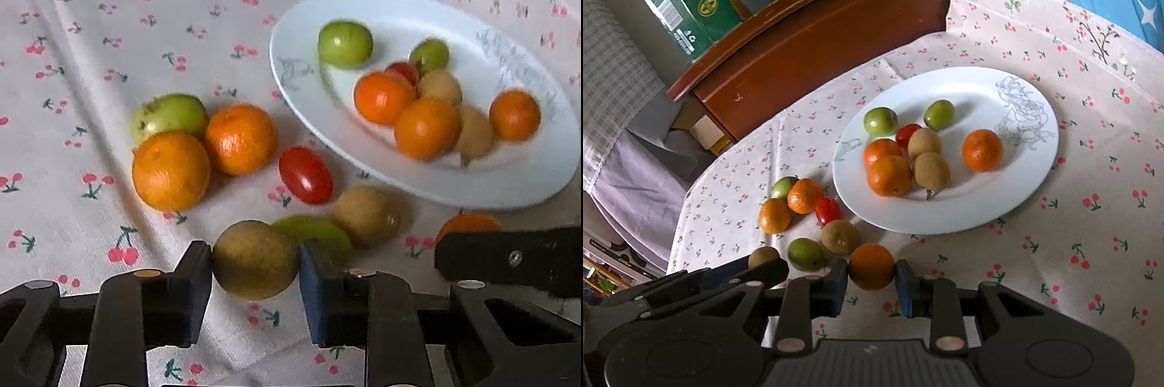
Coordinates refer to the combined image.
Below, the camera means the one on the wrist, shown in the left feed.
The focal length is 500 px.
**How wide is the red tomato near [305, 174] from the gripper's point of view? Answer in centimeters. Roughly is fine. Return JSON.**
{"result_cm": 2}

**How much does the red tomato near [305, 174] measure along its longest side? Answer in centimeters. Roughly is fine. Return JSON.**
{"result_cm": 3}

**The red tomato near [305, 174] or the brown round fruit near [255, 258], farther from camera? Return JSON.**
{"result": "red tomato"}

